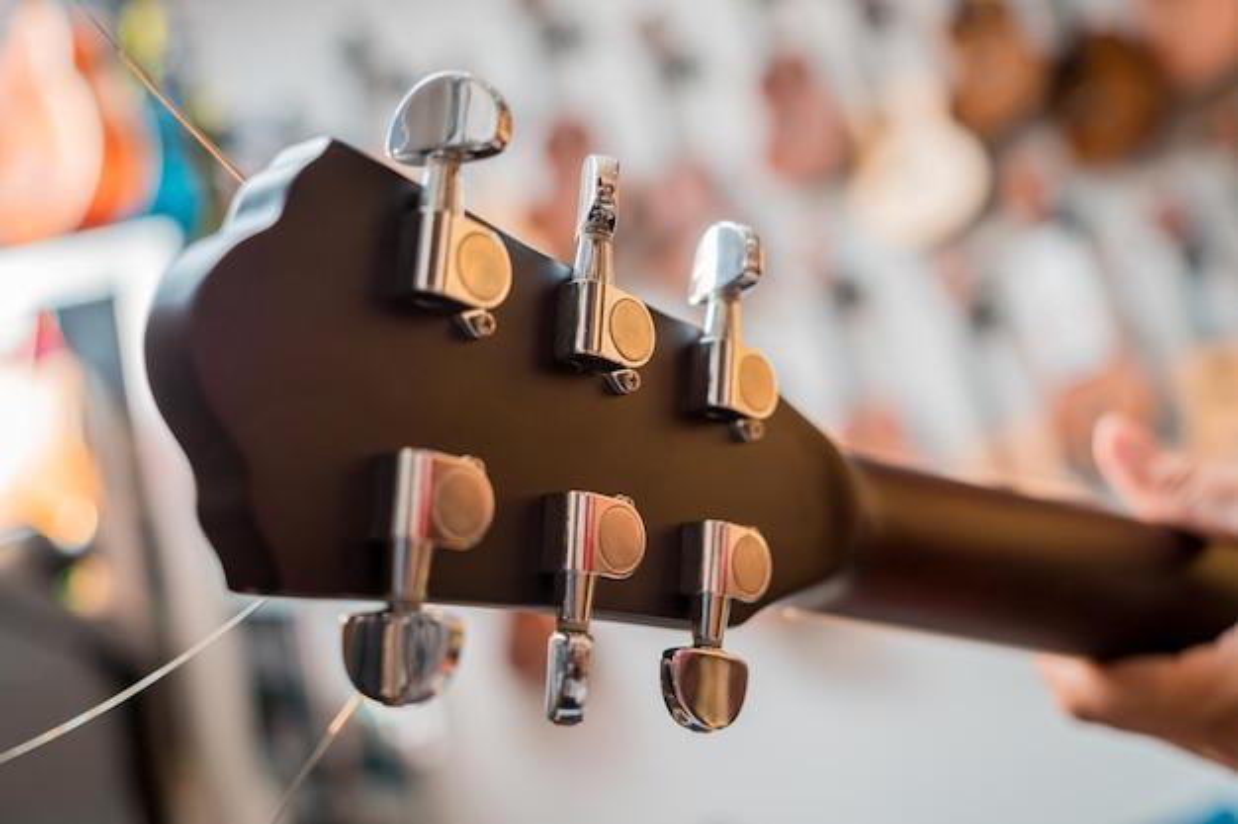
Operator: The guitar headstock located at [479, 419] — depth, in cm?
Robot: 33.7 centimetres
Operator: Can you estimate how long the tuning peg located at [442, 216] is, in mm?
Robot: 47 millimetres
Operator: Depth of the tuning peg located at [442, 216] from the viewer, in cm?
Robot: 31.7 centimetres
